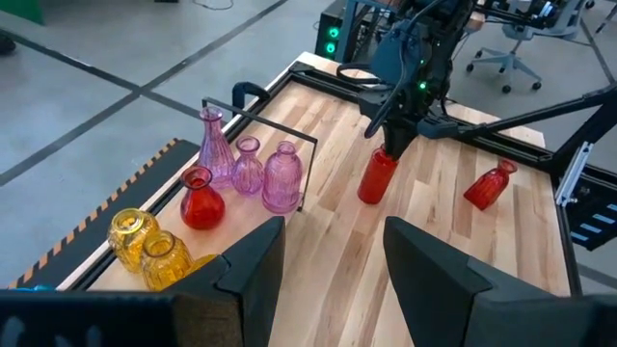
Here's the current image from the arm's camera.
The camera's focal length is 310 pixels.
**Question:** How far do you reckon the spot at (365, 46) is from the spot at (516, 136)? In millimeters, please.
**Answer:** 2177

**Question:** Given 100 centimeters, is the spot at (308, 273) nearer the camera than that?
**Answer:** yes

